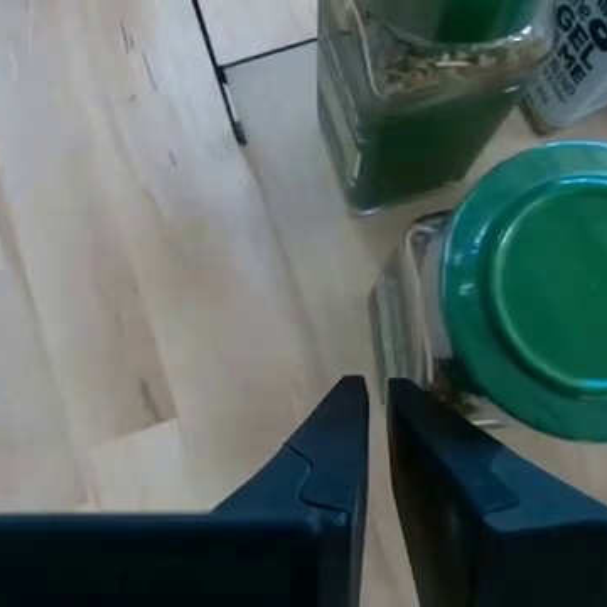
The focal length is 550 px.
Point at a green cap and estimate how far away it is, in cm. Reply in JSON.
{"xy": [592, 279], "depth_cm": 7.7}
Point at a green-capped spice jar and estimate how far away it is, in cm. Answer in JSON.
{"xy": [420, 93], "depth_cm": 11.0}
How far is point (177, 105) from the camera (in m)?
0.241
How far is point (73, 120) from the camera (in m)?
0.239
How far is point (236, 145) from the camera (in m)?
0.238
